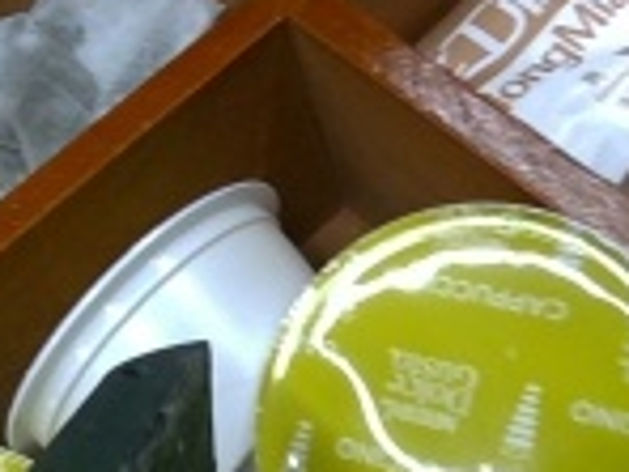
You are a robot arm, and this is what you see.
**2 inches: is point (469,210) farther than that from the camera? (yes/no)**
Yes

**What distance separates the white capsule located at (172,312) from the camera, in inches?**
Maybe 4.6 inches.

**From this vantage point, how far off is the green-lidded capsule located at (486,431), in inches?**
Estimated at 4.0 inches.

